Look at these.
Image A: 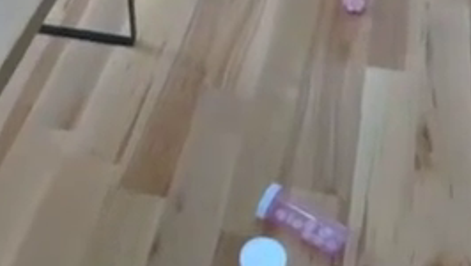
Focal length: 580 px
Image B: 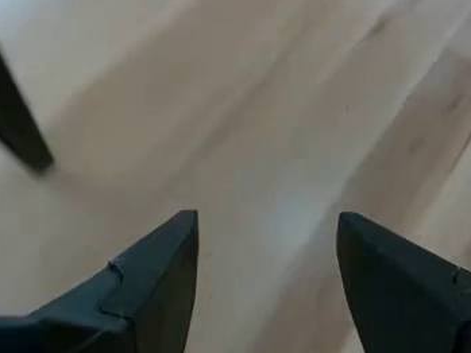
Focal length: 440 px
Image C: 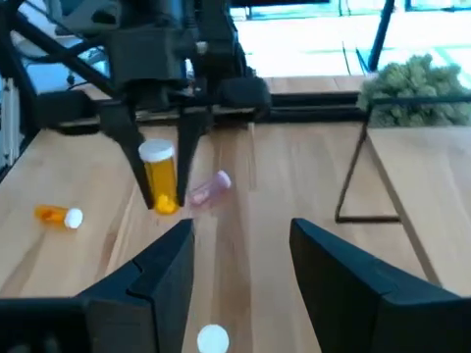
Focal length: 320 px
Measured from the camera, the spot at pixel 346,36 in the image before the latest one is 26.4 cm away.
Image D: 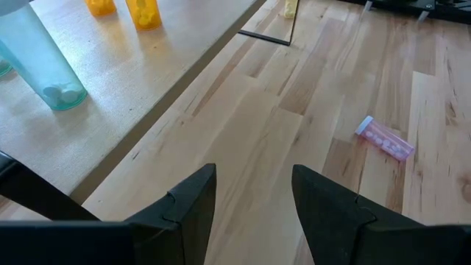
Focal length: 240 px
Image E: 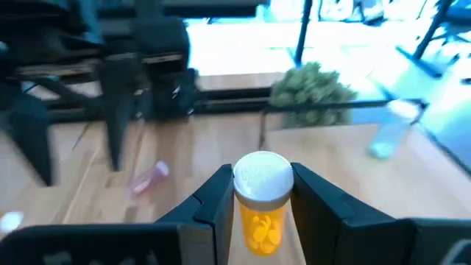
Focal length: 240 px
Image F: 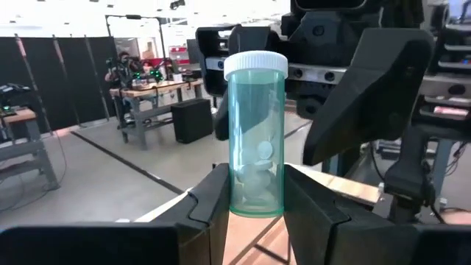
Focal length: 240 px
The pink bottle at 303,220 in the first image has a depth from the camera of 40.9 cm.
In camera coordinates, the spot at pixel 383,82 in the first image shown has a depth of 52.3 cm.
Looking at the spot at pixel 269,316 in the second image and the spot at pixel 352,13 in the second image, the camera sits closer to the spot at pixel 269,316 in the second image.
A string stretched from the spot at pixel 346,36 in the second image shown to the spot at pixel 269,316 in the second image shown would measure 16.9 cm.
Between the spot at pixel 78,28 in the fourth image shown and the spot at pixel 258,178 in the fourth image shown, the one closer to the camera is the spot at pixel 78,28 in the fourth image shown.
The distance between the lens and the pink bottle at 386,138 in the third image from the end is 28.7 cm.
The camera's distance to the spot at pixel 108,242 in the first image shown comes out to 40.1 cm.
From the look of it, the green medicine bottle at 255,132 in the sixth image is 9.6 cm from the camera.
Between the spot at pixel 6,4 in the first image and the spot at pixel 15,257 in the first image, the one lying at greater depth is the spot at pixel 15,257 in the first image.
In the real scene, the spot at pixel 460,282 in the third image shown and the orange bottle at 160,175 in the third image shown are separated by 21.3 cm, point to point.
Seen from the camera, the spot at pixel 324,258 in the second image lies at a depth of 21.8 cm.
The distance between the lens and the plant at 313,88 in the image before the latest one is 39.9 cm.
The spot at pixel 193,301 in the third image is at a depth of 34.8 cm.
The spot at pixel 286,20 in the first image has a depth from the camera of 57.3 cm.
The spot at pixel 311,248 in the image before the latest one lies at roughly 7.7 cm from the camera.
